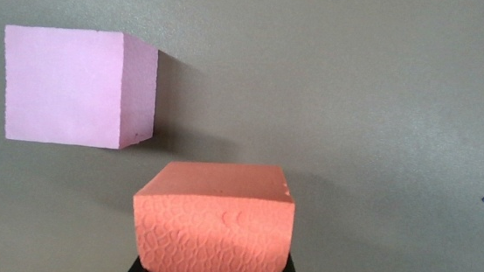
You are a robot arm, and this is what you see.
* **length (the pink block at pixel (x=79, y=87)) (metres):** 0.083
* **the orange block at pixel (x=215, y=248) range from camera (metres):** 0.124
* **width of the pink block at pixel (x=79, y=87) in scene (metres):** 0.058
